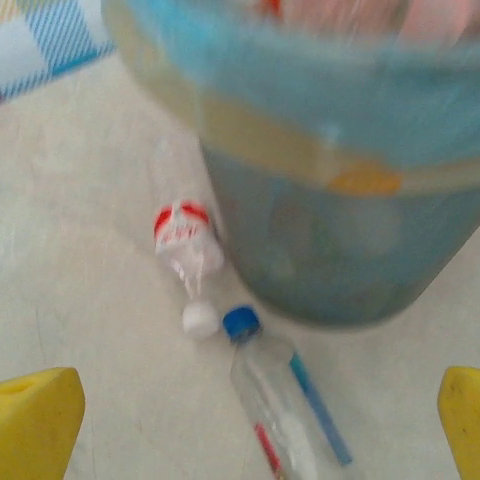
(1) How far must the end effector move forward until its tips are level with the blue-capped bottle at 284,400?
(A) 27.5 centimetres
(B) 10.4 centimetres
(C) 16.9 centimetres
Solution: (C)
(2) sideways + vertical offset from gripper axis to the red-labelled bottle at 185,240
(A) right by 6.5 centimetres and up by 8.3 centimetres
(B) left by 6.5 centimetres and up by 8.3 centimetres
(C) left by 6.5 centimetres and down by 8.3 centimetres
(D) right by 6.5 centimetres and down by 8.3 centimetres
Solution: (C)
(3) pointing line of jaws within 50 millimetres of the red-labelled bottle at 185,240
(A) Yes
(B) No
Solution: (B)
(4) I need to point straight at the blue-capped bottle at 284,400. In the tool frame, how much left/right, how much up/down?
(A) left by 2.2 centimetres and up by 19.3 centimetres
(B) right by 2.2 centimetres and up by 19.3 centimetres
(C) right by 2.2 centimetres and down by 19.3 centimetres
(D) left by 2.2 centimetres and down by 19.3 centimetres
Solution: (C)
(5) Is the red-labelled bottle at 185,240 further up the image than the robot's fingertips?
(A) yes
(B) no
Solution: (A)
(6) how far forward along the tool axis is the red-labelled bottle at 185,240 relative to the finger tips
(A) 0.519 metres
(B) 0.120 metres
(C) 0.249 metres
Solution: (C)
